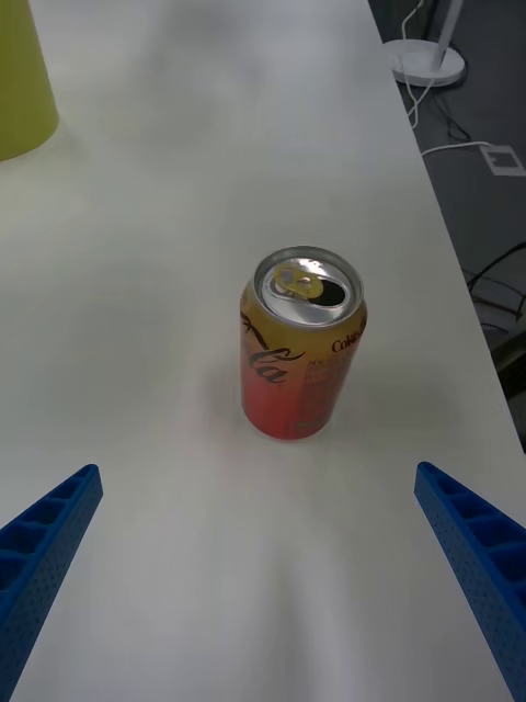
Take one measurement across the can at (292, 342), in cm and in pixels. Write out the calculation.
Real span ≈ 6.0 cm
Endpoints: (242, 343), (358, 341)
Apparent span = √((358 − 242)² + (343 − 341)²) = 116 px
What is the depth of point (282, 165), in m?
0.48
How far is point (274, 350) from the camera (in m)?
0.21
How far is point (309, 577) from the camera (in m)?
0.25
